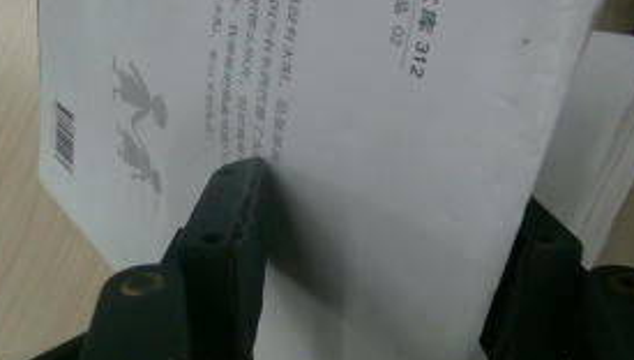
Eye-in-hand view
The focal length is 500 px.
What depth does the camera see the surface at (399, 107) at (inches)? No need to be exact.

3

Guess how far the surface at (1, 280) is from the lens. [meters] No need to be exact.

0.27

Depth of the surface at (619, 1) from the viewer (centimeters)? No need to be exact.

21

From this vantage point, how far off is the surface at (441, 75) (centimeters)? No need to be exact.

8

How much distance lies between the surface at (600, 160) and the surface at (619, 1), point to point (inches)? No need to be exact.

3

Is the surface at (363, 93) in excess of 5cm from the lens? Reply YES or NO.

YES

